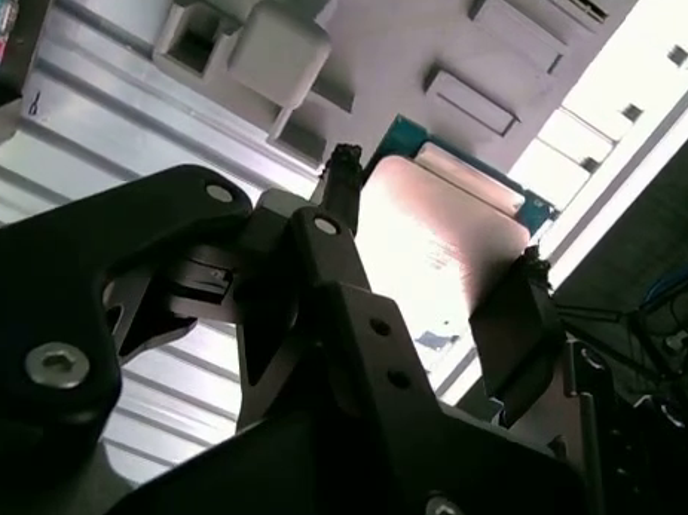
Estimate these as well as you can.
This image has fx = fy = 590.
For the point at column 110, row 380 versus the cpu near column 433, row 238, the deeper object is the cpu near column 433, row 238.
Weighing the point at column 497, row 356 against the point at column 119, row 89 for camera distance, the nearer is the point at column 497, row 356.
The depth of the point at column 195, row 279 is 4.1 inches.
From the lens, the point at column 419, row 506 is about 2.4 inches away.
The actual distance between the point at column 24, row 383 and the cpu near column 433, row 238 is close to 3.8 inches.
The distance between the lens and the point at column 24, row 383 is 2.5 inches.
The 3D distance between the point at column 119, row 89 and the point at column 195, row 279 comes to 11.9 inches.
